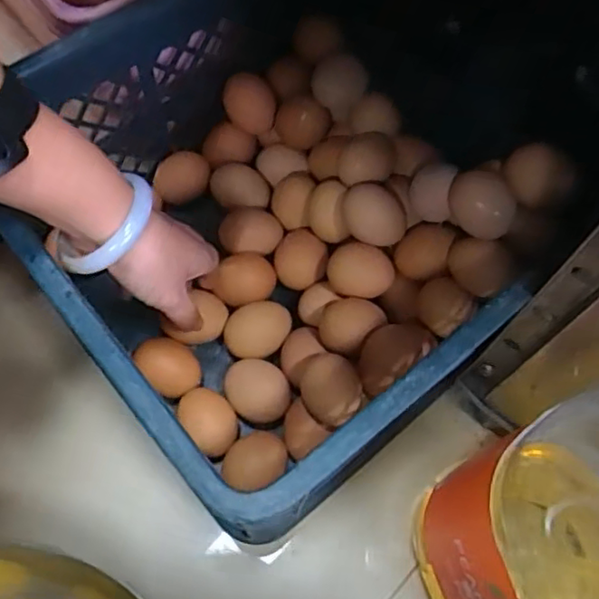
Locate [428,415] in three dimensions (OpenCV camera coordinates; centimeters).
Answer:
(10.5, 9.4, 49.9)

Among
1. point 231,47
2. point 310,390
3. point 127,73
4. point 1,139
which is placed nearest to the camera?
point 1,139

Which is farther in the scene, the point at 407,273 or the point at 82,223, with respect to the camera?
the point at 407,273

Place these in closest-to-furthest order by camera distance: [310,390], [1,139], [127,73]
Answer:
[1,139] < [310,390] < [127,73]

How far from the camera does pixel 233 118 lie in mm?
527

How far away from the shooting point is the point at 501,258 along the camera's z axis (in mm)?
425

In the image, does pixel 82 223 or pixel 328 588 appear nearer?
pixel 82 223

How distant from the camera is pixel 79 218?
0.323 metres

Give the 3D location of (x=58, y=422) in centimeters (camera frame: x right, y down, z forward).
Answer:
(-18.9, 9.6, 48.3)

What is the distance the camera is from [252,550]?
1.464ft

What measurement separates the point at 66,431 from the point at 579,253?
38.6 centimetres

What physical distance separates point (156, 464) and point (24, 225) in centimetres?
21.1

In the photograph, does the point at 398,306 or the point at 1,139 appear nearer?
the point at 1,139

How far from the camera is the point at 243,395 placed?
457mm

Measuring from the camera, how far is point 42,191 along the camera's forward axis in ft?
0.993

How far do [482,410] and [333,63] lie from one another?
29.2 centimetres

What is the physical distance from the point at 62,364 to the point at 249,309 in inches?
6.30

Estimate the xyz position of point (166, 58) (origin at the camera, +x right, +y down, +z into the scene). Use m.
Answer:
(-0.102, -0.185, 0.472)

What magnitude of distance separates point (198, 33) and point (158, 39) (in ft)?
0.111

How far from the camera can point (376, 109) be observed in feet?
1.672

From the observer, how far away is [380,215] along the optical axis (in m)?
0.469

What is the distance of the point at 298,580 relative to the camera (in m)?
0.443

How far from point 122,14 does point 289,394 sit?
291mm
